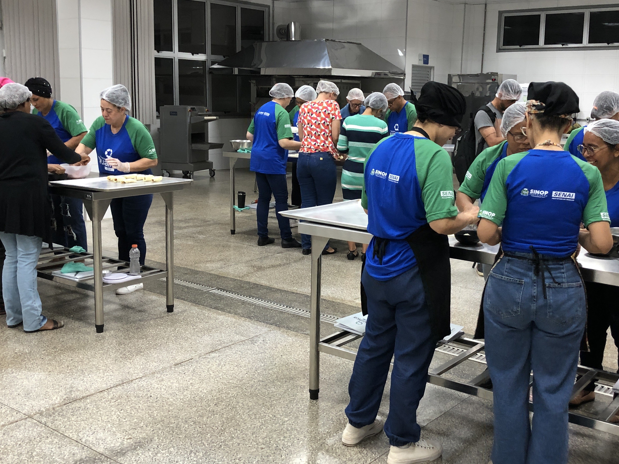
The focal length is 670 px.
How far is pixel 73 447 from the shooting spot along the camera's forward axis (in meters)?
2.81

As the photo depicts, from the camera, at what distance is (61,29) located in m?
7.60

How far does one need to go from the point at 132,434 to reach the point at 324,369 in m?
1.07

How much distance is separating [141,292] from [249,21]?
9.04 metres

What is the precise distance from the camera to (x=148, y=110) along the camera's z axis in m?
11.4

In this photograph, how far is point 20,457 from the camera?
2.74m

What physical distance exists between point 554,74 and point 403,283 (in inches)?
412

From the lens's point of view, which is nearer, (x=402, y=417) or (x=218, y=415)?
(x=402, y=417)

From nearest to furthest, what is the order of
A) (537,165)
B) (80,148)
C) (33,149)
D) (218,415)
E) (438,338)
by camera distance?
(537,165), (438,338), (218,415), (33,149), (80,148)

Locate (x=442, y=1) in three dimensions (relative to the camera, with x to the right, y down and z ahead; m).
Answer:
(2.46, -4.26, 12.17)

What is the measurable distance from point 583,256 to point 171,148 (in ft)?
30.3

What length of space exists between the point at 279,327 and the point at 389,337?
1683 millimetres

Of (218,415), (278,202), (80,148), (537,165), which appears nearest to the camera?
(537,165)

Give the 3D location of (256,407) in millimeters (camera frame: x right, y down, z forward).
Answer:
(-240, 804, 3138)

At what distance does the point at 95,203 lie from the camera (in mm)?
4043

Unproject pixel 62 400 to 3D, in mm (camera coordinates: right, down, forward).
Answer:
(-1142, 781, 3235)

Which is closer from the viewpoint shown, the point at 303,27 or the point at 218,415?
the point at 218,415

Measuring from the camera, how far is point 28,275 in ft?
13.4

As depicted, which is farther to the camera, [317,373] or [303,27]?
[303,27]

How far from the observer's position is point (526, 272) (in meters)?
2.21

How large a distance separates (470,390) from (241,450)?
953 millimetres

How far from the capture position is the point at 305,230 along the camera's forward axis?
10.2ft

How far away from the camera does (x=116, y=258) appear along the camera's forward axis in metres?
5.11
